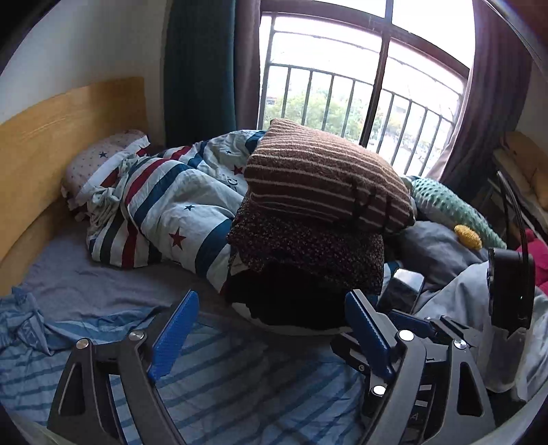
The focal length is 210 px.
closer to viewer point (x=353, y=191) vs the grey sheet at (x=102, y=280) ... point (x=353, y=191)
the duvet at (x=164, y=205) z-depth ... 43.6cm
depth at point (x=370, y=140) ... 105.9cm
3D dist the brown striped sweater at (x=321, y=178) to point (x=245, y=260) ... 14.5cm
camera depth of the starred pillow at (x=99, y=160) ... 45.4cm
